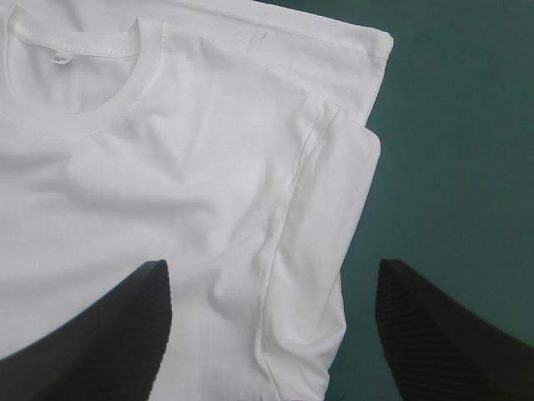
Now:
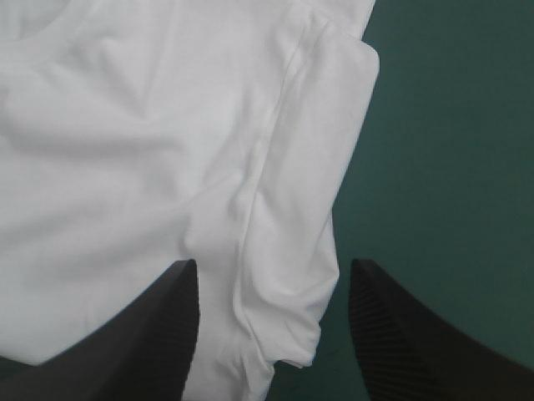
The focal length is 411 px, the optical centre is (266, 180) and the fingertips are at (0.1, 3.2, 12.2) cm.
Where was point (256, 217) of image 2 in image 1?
[276, 273]
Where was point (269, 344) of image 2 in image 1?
[285, 387]
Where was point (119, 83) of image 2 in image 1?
[163, 152]
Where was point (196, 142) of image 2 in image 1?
[225, 205]
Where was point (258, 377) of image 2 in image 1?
out of view
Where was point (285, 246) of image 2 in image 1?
[300, 300]
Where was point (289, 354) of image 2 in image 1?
[302, 396]
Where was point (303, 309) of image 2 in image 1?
[315, 357]
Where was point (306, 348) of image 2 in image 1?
[317, 392]
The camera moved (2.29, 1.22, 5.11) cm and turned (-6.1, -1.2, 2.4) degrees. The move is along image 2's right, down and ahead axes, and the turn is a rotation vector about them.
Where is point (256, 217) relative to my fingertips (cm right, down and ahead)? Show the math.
Same point in image 1: (276, 273)
Lens distortion: small
Without the rotation = (276, 273) rotated by (6.1, 1.2, -2.4) degrees = (287, 227)
Parallax in x = 287 - 256 = 31 px
Pixels from centre = 287 - 266 = 21 px
Depth = (focal length * move right - pixels from centre * move ahead) / parallax = (411 * 2.29 - 21 * 5.11) / 31 = (941.19 - 107.31) / 31 = 833.88 / 31 = 26.9 cm
Right of the camera = (x - centre x) * depth / focal length = (256 - 266) * 26.9 / 411 = -0.7 cm
Down from the camera = (y - centre y) * depth / focal length = (217 - 180) * 26.9 / 411 = 2.4 cm
From the fingertips = (right, down, depth) - fingertips = (-0.7, 2.4, 26.9) - (0.1, 3.2, 12.2) = (-0.8, -0.8, 14.7) cm
Between the fingers? no
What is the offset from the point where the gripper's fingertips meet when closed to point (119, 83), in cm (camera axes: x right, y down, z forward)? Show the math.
Same point in image 1: (163, 152)
Lens distortion: small
Without the rotation = (163, 152) rotated by (6.1, 1.2, -2.4) degrees = (169, 112)
Parallax in x = 169 - 119 = 50 px
Pixels from centre = 169 - 266 = -97 px
Depth = (focal length * move right - pixels from centre * move ahead) / parallax = (411 * 2.29 - (-97) * 5.11) / 50 = (941.19 - (-495.67)) / 50 = 1436.86 / 50 = 28.7 cm
Right of the camera = (x - centre x) * depth / focal length = (119 - 266) * 28.7 / 411 = -10.3 cm
Down from the camera = (y - centre y) * depth / focal length = (83 - 180) * 28.7 / 411 = -6.8 cm
From the fingertips = (right, down, depth) - fingertips = (-10.3, -6.8, 28.7) - (0.1, 3.2, 12.2) = (-10.4, -10.0, 16.5) cm
Between the fingers? no
